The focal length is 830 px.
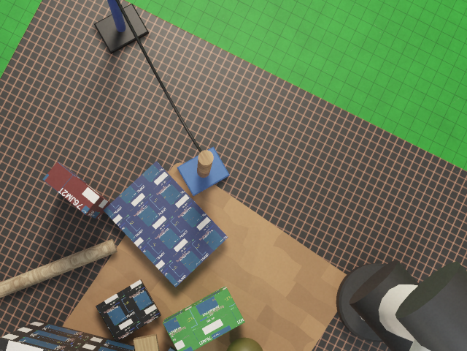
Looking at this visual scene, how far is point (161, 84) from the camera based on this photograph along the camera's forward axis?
1297 millimetres

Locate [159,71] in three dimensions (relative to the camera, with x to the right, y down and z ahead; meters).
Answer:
(-0.133, -0.187, 1.495)

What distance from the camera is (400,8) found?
7.188ft

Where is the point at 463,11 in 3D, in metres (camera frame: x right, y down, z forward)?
(0.609, -0.434, 2.199)

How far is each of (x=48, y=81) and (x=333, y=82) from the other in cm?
90.3

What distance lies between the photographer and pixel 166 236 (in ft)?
4.715

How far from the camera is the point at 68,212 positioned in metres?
1.464

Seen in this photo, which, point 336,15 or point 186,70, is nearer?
point 186,70

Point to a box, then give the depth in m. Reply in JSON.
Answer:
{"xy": [203, 321], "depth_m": 1.375}

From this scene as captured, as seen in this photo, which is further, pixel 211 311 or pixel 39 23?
pixel 39 23

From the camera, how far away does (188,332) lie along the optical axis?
4.502 feet

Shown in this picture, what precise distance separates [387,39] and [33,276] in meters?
1.188

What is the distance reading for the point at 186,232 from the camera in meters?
1.440

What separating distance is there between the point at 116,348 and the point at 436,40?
50.27 inches

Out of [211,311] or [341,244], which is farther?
[341,244]

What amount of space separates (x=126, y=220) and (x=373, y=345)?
0.488 meters

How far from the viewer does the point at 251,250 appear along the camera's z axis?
4.835 ft

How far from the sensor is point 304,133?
4.919 feet
